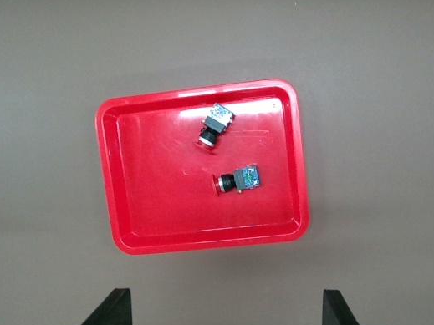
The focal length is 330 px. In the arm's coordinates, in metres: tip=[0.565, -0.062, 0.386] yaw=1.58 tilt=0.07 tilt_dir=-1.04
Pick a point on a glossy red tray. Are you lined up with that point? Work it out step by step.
Glossy red tray: pixel (126, 221)
Spot straight below the gripper: (255, 185)
Offset right in the image ≈ -0.225 m
Offset up in the image ≈ -0.061 m
Image right, in the arm's axes = (cos(yaw), sin(yaw)) = (cos(1.58), sin(1.58)) = (-0.009, 1.000)
Image up, in the arm's axes = (-sin(yaw), cos(yaw)) = (-1.000, -0.009)
Move = offset right · image right + offset up · image up = -0.225 · (-0.009, 1.000) + (-0.061) · (-1.000, -0.009) = (0.063, -0.224) m
New position = tip + move = (0.565, -0.062) + (0.063, -0.224) = (0.628, -0.286) m
Distance to move = √(0.063² + (-0.224)²) = 0.233 m
Lined up (within 0.02 m)? 0.233 ≥ 0.02, so no
